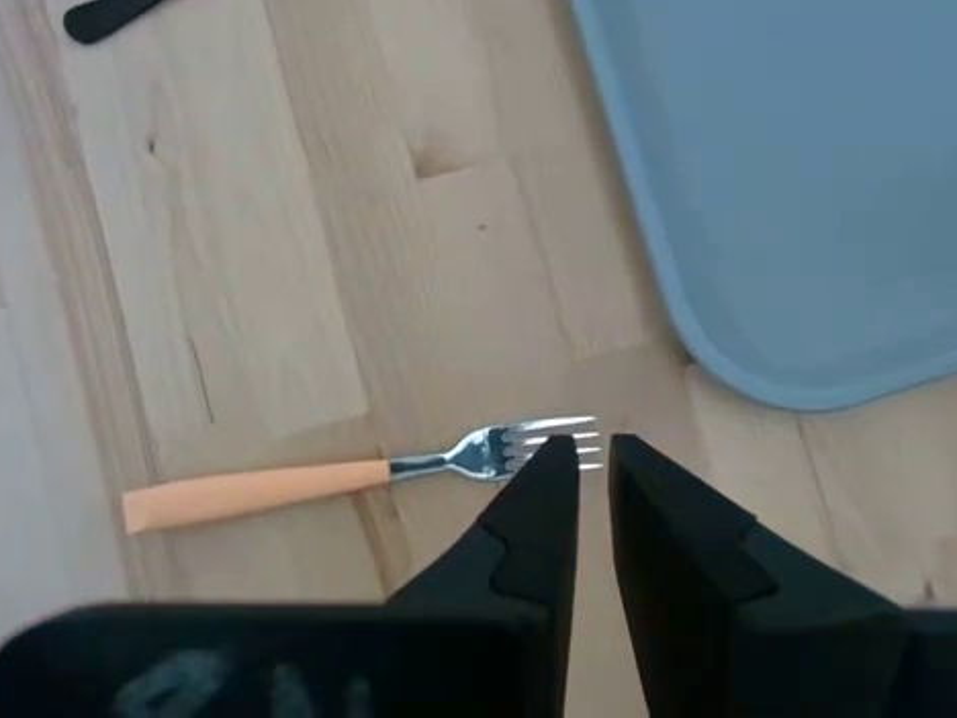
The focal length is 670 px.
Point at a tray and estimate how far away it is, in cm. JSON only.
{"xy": [857, 121], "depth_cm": 32.0}
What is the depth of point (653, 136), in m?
0.31
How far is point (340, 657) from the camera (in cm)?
3.4
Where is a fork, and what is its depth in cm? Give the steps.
Location: (493, 451)
Endpoints: (122, 505), (598, 439)
Span in the image = sqrt((598 - 122)**2 + (505 - 439)**2) = 481 px
Real span ~ 20.4 cm
Depth = focal length * real span / span in the image = 670 * 20.4 / 481 = 28.4 cm
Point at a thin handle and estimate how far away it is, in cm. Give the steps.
Location: (221, 496)
Endpoints: (125, 512), (390, 468)
Span in the image = sqrt((390 - 125)**2 + (512 - 468)**2) = 269 px
Real span ~ 11.0 cm
Depth = focal length * real span / span in the image = 670 * 11.0 / 269 = 27.4 cm
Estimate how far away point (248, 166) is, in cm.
29.8
